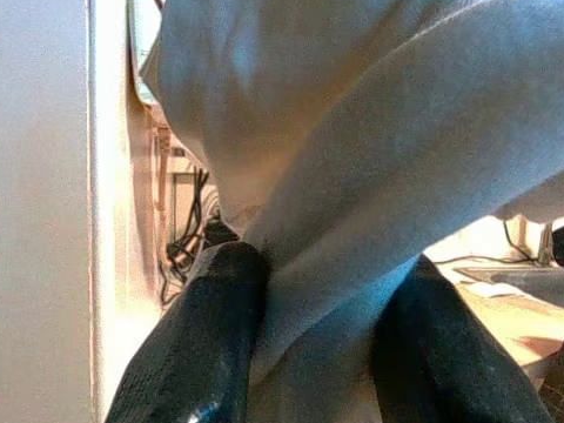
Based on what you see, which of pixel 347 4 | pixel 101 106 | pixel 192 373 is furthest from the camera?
pixel 101 106

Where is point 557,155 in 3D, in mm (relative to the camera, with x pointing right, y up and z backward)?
(34, 7, -60)

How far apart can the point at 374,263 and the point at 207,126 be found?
7.4cm

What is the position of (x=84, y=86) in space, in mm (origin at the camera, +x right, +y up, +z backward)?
(-114, 72, -272)

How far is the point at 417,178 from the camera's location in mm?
64

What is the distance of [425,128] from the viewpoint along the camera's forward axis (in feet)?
0.21

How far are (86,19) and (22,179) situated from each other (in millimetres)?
97

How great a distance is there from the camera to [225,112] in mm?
122

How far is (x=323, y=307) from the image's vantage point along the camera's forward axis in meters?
0.07

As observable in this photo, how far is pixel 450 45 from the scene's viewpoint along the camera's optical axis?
0.06m

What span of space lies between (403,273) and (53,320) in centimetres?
26.9

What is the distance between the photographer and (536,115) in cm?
5.9

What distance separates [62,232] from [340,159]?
0.25 m

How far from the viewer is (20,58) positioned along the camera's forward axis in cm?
25.8

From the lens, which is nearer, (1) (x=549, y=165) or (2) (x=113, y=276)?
(1) (x=549, y=165)

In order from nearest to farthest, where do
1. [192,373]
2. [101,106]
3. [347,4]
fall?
[192,373] → [347,4] → [101,106]

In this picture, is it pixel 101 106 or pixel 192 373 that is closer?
pixel 192 373

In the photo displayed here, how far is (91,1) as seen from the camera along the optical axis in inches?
10.56

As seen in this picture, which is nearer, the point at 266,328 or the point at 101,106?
the point at 266,328

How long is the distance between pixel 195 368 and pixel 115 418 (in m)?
0.01

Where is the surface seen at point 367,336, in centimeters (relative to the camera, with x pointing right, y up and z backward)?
(1.4, -2.0, -7.7)

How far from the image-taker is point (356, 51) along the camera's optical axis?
0.09m
